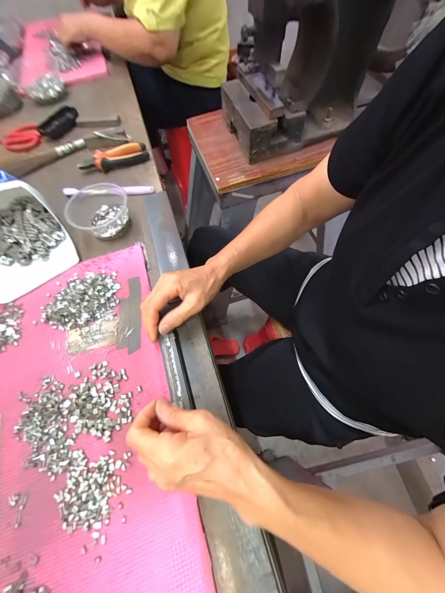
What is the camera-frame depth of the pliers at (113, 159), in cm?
50.5
